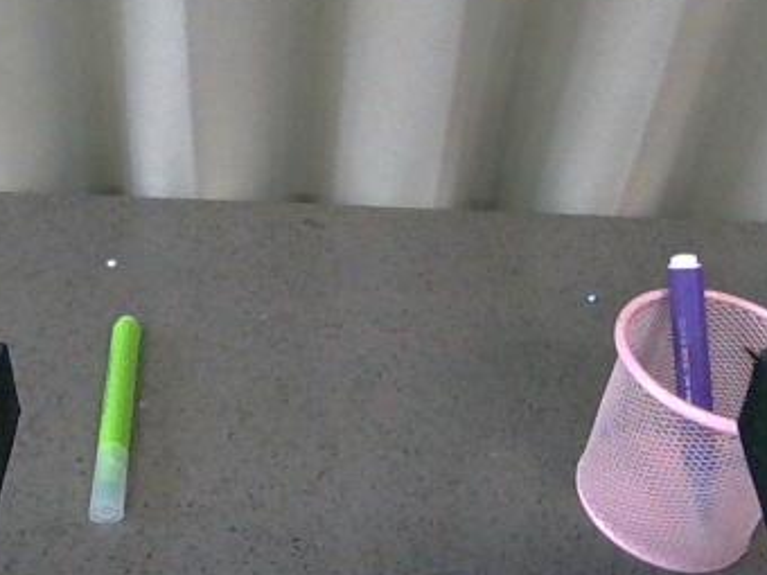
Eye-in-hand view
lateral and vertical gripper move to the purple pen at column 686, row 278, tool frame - right 0.170 meters / down 0.163 meters
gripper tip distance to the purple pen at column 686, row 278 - 0.344 meters
